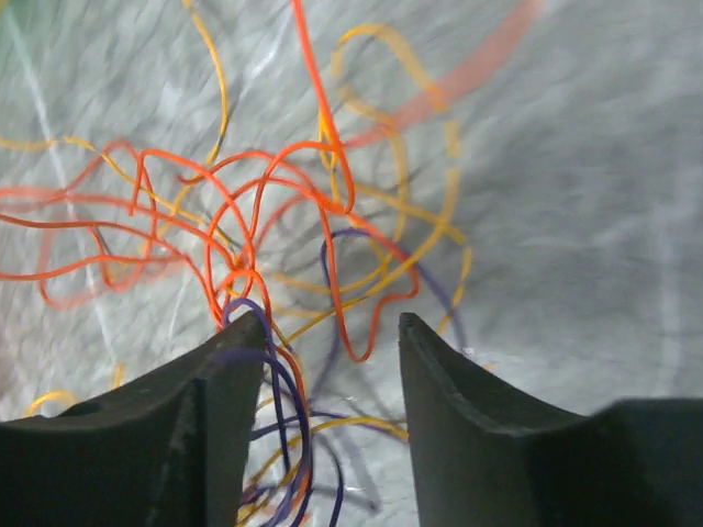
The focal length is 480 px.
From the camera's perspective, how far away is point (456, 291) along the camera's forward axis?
0.161 metres

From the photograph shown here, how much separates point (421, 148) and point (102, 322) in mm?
171

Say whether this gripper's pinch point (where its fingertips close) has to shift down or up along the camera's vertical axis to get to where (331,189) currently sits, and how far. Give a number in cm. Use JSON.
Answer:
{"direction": "up", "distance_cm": 4.4}

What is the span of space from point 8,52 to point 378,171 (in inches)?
6.85

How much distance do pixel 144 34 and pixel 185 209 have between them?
0.219ft

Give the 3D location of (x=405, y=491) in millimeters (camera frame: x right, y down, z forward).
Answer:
(22, 91, 190)

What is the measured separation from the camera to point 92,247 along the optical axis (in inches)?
8.44

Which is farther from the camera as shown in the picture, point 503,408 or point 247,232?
point 247,232

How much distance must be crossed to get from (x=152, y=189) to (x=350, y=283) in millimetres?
92

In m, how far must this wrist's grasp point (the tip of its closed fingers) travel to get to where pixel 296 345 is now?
0.045

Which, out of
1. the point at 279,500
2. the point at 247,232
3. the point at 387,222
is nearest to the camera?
the point at 387,222

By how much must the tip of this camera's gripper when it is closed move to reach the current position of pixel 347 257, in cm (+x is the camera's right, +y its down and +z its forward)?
(0.5, -2.0, 2.2)

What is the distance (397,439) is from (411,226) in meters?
0.084

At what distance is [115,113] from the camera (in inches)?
7.50

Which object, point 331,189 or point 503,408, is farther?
point 331,189

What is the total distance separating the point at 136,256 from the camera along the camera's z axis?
0.678 ft

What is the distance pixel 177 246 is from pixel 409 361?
122 millimetres

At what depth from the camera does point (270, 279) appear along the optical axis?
185mm

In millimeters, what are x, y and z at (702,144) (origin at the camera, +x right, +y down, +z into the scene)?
(94, -32, 127)

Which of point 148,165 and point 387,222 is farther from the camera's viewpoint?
point 148,165

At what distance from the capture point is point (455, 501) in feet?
0.228

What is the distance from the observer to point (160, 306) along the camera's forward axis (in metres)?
0.209

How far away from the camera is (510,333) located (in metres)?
0.158

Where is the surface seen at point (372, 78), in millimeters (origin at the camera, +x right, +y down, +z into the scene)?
(7, -59, 152)

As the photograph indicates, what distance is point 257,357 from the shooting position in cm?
13.1

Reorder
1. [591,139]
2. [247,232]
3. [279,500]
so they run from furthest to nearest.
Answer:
[279,500] → [247,232] → [591,139]

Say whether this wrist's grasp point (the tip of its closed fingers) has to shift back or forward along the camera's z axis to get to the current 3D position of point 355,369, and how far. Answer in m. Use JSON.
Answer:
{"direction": "forward", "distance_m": 0.033}
